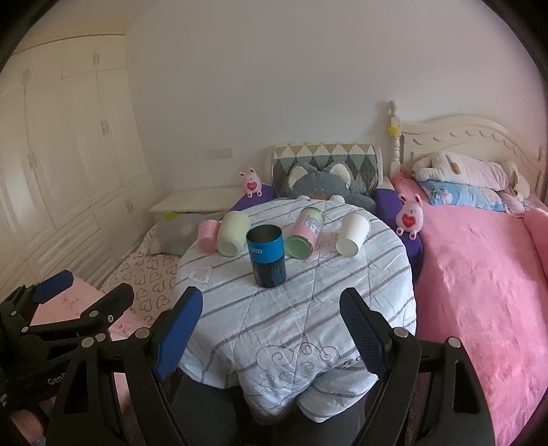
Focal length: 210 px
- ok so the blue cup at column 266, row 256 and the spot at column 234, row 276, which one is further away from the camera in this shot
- the spot at column 234, row 276
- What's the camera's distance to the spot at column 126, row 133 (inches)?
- approx. 62.5 in
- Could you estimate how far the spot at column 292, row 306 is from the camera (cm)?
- approx. 35.9 cm
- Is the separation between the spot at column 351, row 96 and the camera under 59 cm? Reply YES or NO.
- NO
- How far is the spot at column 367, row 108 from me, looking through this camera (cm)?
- approx. 107.8 cm
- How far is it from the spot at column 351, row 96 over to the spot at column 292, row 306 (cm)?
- approx. 133.3 cm
